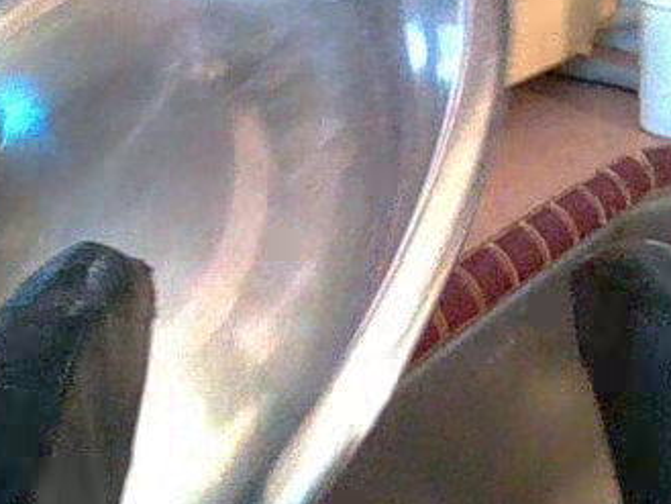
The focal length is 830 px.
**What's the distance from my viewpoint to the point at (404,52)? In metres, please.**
0.129

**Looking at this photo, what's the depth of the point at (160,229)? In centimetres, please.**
14.8

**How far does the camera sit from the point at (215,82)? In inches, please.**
6.3

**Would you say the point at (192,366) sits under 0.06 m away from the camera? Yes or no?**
No.

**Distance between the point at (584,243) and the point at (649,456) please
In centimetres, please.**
22.2

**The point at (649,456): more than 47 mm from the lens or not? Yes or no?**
Yes.

